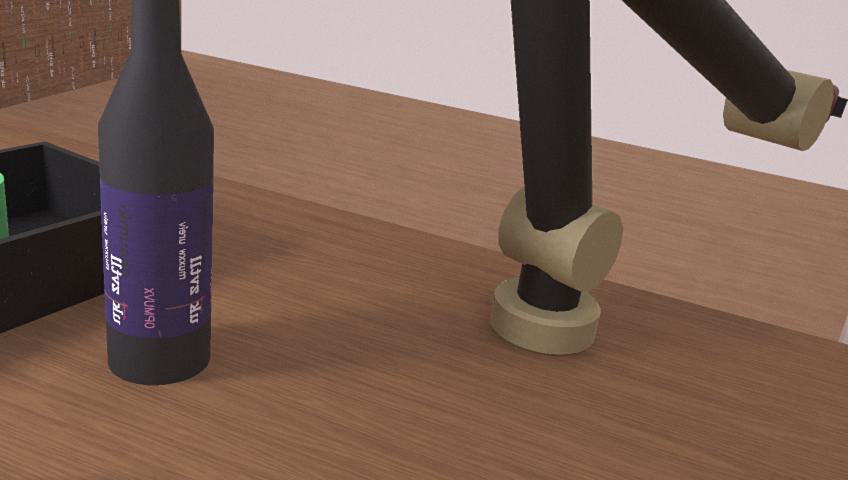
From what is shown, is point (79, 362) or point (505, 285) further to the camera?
point (505, 285)

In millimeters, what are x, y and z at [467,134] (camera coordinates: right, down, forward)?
(252, -612, 4615)

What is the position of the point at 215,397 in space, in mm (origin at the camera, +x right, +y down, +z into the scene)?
(-152, 115, 582)

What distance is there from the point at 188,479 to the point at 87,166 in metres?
0.41

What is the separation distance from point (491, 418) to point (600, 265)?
175 millimetres

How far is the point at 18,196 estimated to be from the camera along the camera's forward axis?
0.82 meters

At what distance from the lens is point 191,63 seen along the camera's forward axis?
5506mm

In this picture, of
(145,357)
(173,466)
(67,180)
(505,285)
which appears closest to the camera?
(173,466)

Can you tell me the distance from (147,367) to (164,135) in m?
0.17

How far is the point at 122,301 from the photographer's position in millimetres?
562

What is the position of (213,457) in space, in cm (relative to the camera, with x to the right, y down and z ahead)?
(-13.8, 14.2, 52.1)

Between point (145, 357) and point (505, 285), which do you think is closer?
point (145, 357)

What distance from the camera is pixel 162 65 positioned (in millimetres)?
517

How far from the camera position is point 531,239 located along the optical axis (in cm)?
67.6

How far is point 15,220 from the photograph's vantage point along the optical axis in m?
0.82

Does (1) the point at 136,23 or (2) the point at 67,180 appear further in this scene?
(2) the point at 67,180

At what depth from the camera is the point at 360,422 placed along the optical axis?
1.884 ft

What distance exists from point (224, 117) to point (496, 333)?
152.53 inches

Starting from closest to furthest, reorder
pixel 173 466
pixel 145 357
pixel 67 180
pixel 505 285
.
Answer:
1. pixel 173 466
2. pixel 145 357
3. pixel 505 285
4. pixel 67 180

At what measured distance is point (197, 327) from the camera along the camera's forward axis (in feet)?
1.93

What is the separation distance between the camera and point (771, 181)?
4448 mm

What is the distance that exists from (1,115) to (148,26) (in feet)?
12.86

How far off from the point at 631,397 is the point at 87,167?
563 millimetres
